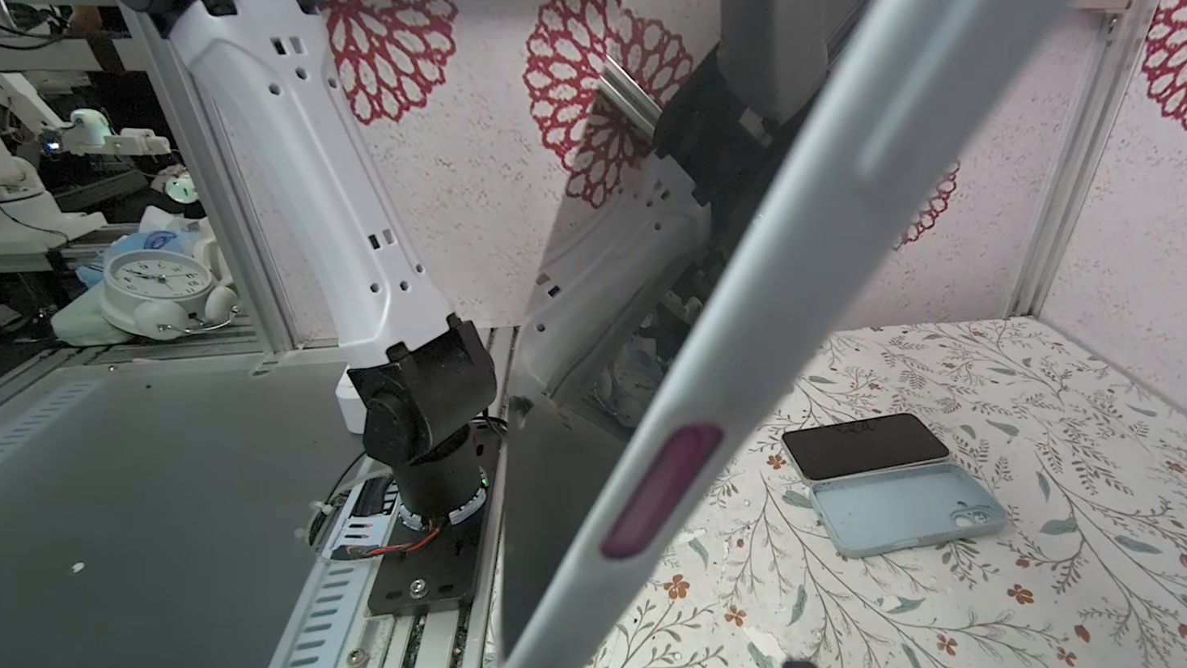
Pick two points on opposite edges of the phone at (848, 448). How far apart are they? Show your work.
True size ≈ 14.6 cm
Edges: (792, 458), (934, 434)
Size in the image = √((934 - 792)² + (458 - 434)²) = 144 px
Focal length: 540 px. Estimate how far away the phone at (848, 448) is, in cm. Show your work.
Distance from the camera = focal length · true size / size in the image = 540 · 14.6 / 144 = 54.8 cm
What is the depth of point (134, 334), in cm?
69.7
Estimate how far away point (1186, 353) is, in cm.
61.5
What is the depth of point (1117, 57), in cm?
64.9
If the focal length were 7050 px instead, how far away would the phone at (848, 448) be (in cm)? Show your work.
Distance from the camera = focal length · true size / size in the image = 7050 · 14.6 / 144 = 714.8 cm
